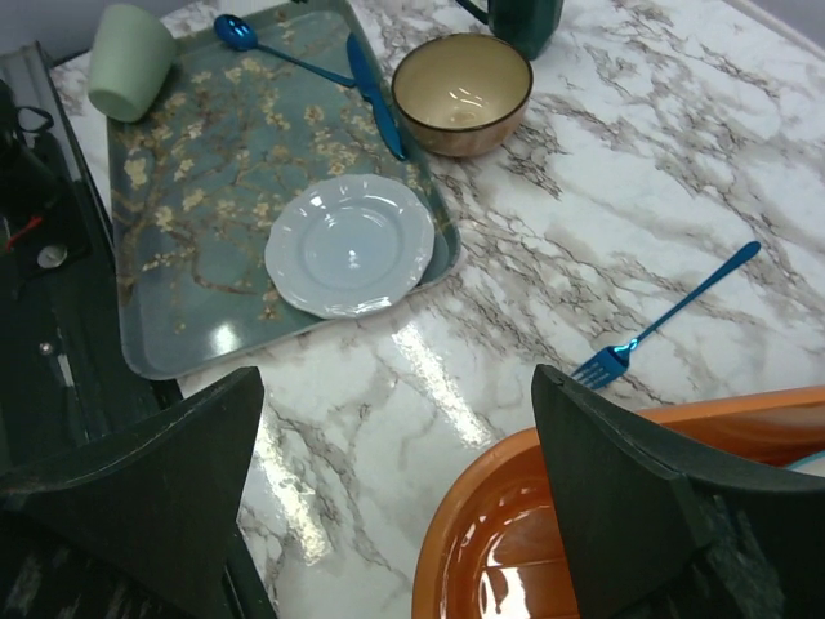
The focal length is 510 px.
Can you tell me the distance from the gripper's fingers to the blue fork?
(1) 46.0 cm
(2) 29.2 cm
2
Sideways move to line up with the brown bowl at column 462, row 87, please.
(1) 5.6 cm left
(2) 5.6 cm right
2
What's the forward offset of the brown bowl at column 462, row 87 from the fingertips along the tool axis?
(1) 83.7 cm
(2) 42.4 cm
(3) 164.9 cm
2
